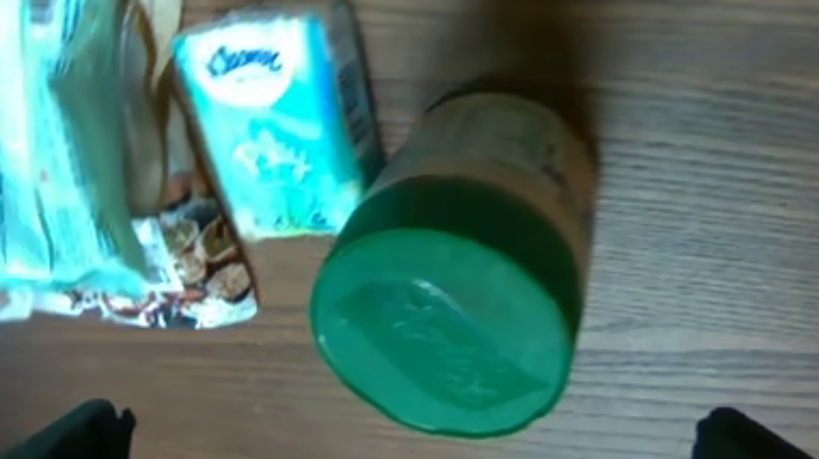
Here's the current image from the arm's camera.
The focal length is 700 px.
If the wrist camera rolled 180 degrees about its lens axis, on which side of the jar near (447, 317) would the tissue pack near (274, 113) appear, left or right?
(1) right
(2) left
1
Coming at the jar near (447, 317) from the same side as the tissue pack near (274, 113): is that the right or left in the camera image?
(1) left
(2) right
1
